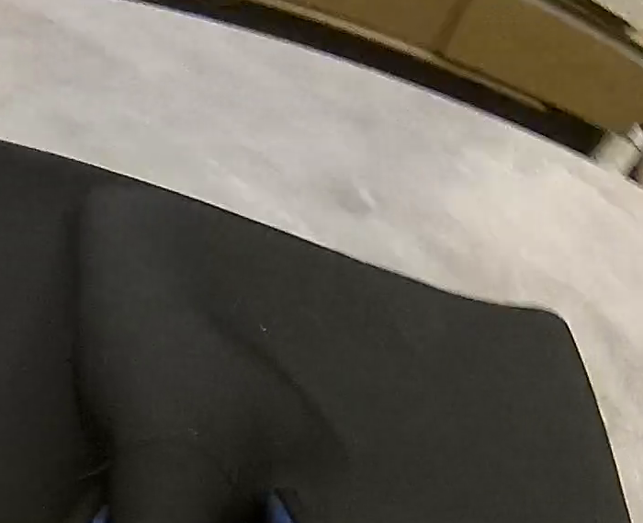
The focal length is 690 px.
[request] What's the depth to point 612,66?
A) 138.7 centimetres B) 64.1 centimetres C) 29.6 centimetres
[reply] A)
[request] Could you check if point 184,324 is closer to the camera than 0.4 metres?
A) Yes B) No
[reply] A)
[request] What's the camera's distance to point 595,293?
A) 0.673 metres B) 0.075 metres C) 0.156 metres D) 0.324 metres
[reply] D)
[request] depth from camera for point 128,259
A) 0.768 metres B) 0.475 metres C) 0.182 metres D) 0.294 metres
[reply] C)
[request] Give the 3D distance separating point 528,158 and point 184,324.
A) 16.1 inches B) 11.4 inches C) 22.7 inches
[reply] B)
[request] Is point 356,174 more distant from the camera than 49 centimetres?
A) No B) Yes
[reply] A)
